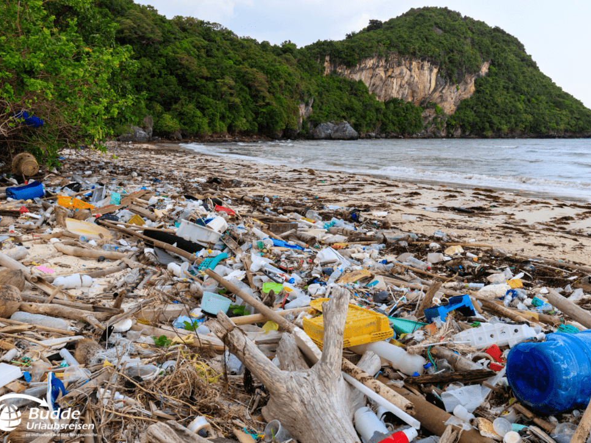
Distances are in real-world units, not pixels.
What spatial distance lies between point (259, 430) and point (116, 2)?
51770 millimetres

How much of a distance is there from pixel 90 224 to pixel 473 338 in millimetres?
4955

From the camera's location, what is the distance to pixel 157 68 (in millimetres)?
44936

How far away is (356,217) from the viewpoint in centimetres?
779

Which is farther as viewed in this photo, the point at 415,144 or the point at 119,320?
the point at 415,144

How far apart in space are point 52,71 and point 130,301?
4720 millimetres

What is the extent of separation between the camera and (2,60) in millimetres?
5570

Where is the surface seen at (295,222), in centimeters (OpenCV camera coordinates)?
(-1, 2, 664)

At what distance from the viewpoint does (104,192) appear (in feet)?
22.7

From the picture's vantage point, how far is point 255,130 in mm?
55175

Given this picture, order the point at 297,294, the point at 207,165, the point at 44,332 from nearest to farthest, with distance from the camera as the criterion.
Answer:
the point at 44,332 → the point at 297,294 → the point at 207,165

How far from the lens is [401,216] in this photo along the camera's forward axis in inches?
331

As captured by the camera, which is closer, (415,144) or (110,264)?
(110,264)

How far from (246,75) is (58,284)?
5631 centimetres

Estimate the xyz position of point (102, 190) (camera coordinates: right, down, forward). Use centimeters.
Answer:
(-374, -60, 691)

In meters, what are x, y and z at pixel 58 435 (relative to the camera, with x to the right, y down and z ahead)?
(-1.12, 1.02, 1.70)

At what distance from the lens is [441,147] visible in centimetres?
3878

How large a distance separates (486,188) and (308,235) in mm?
9864

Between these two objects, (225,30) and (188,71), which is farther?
(225,30)

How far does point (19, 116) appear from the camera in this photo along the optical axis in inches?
253

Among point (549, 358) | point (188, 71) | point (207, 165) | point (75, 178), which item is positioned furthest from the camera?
point (188, 71)

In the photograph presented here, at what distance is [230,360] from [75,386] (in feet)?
3.08

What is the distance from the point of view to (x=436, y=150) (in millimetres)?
33209
